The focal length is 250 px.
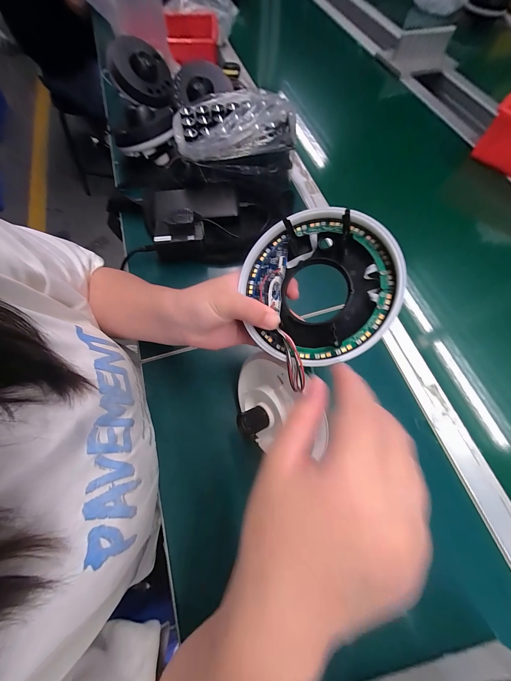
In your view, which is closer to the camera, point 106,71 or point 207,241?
point 207,241

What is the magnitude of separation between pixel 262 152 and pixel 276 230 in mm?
308

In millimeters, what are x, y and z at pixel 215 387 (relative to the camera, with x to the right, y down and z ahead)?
(-58, 69, 355)

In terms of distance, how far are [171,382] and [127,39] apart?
0.73 metres

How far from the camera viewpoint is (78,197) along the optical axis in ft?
4.92

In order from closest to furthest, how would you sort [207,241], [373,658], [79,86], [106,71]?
[373,658] → [207,241] → [106,71] → [79,86]

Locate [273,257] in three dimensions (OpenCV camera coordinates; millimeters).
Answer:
(17, -78, 231)

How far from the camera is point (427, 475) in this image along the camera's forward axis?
0.29 m

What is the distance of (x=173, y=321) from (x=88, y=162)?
164.6cm

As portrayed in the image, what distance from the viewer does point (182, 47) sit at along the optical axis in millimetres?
608

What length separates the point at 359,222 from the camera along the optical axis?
20.4 centimetres

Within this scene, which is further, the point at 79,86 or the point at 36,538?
the point at 79,86

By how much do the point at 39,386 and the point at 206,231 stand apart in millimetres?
328

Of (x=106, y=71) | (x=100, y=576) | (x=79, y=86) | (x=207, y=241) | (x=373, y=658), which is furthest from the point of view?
(x=79, y=86)

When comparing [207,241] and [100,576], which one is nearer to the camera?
[100,576]

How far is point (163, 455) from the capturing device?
325 mm

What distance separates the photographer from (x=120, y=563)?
8.08 inches

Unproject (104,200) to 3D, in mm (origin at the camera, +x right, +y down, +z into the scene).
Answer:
(-894, -828, 1455)

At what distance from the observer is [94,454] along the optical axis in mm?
212

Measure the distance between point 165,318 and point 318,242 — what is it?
0.531 ft

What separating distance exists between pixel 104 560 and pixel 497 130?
0.89m

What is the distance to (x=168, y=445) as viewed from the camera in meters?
0.33

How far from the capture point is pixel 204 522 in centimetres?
28.5
